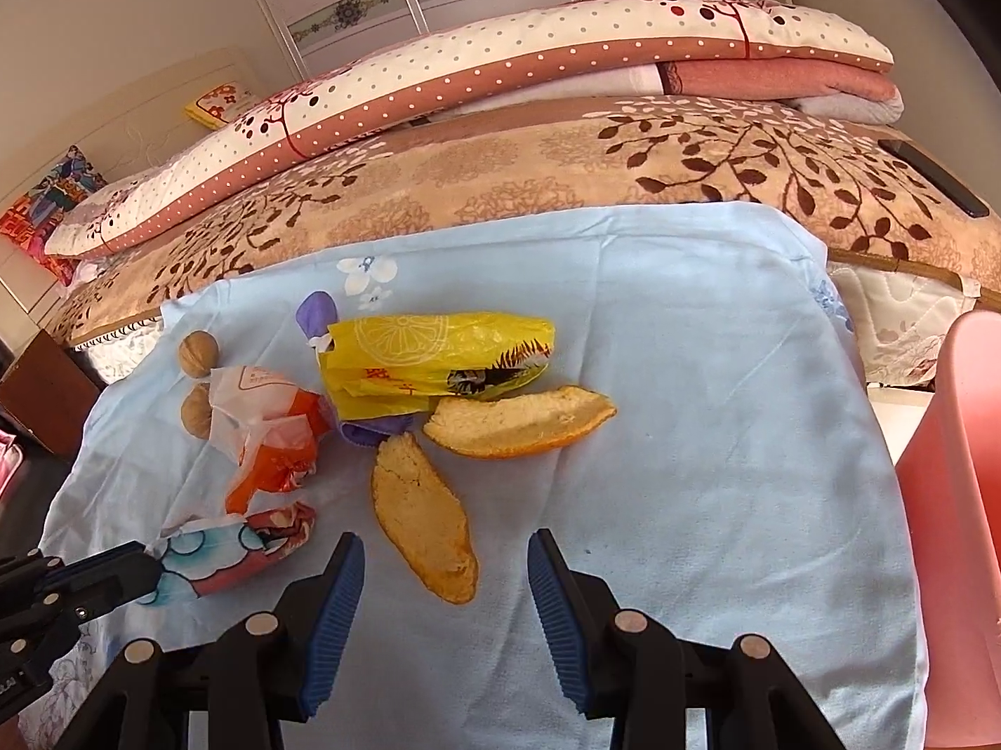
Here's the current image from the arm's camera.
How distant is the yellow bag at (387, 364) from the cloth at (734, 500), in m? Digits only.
0.134
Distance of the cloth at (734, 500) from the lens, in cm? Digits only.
12.6
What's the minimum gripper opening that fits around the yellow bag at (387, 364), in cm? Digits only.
3.1
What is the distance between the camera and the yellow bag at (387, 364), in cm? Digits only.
15.4
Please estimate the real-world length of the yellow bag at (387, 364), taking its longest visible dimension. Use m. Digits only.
0.092
